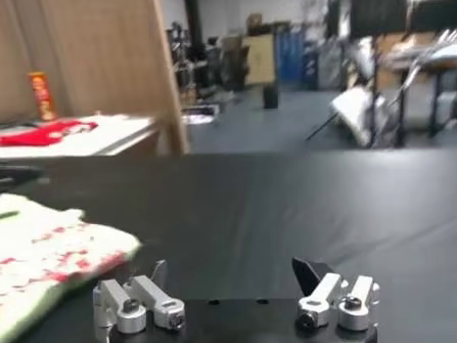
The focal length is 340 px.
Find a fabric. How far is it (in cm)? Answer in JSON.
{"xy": [47, 135], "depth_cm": 103.3}
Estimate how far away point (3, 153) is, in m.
0.979
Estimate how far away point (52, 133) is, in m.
1.053
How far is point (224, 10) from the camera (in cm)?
675.0
